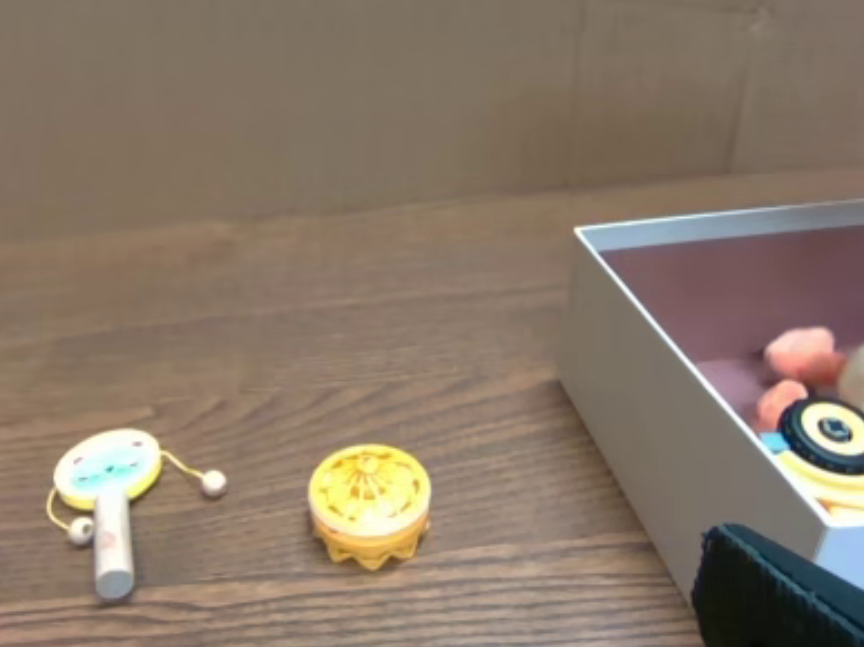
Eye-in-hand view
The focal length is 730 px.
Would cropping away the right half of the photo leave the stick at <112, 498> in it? yes
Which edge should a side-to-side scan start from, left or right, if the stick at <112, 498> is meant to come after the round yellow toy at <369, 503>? right
